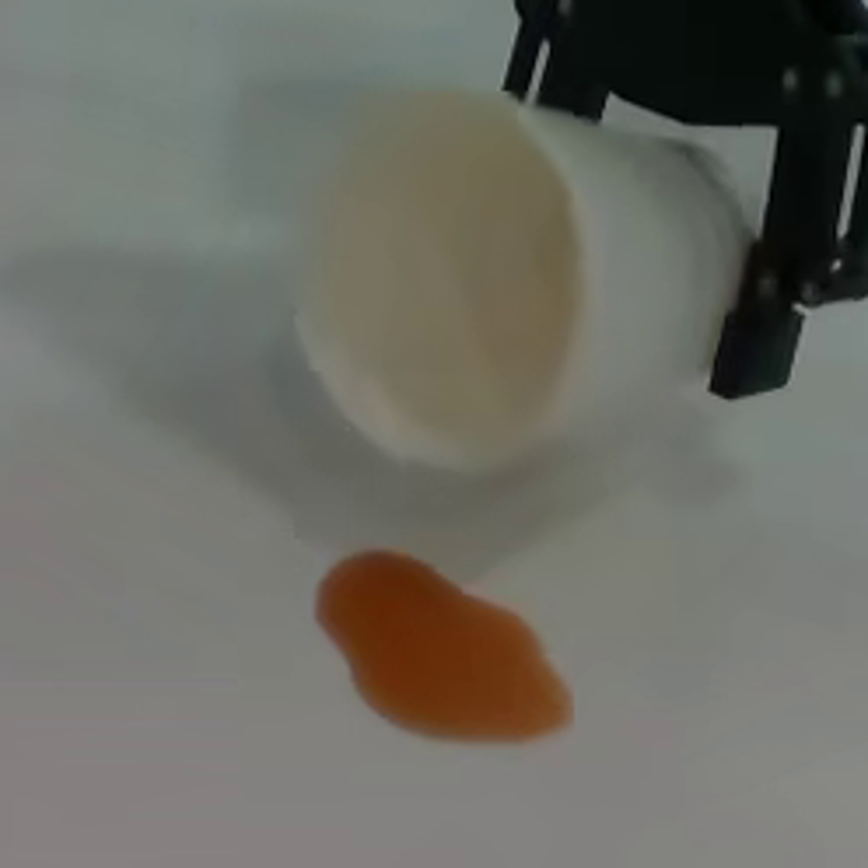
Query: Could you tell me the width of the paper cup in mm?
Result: 83 mm or so.
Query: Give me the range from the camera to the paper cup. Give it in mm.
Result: Looks like 402 mm.
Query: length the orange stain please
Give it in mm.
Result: It's about 53 mm long.
